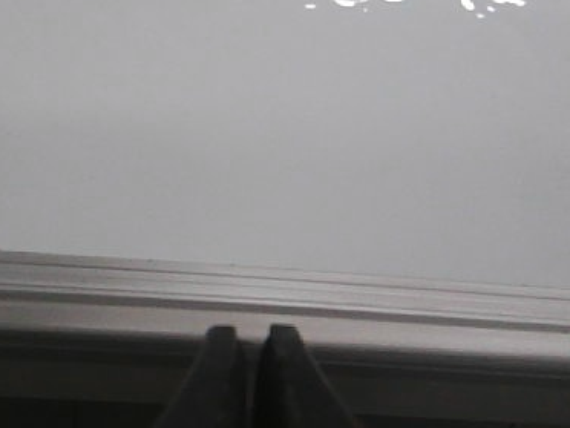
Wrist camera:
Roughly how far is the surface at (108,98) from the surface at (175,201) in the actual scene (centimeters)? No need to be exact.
Approx. 4cm.
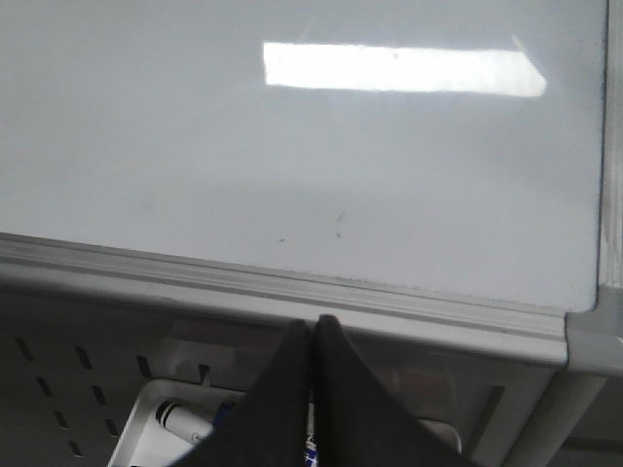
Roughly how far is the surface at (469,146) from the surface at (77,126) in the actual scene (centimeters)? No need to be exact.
Approx. 17cm.
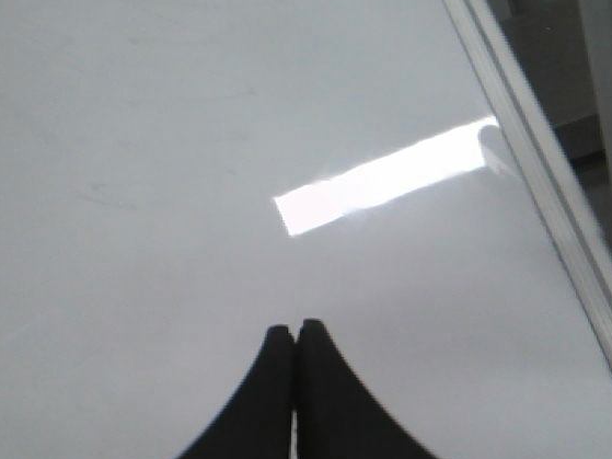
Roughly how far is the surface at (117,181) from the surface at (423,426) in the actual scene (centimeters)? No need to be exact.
Approx. 22cm.
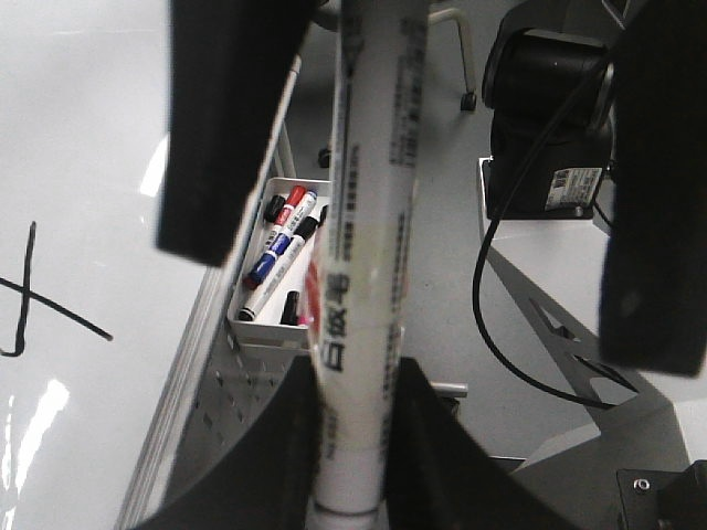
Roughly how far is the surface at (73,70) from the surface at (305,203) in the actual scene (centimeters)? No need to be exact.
Approx. 30cm.
